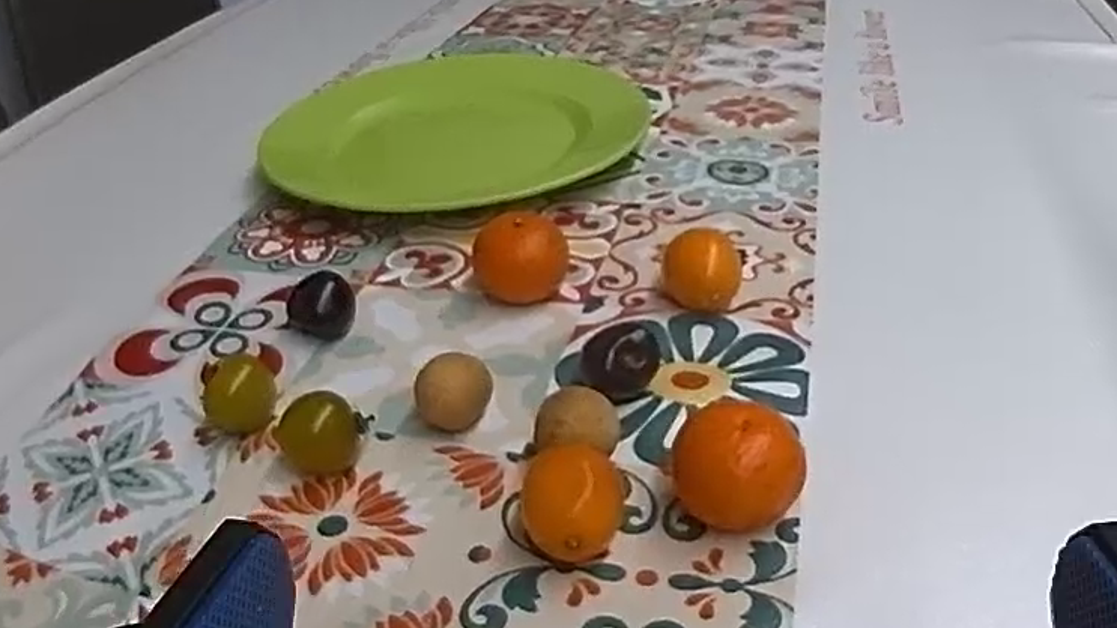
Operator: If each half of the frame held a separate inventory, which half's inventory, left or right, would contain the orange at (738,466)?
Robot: right
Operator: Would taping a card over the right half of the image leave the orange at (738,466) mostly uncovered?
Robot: no
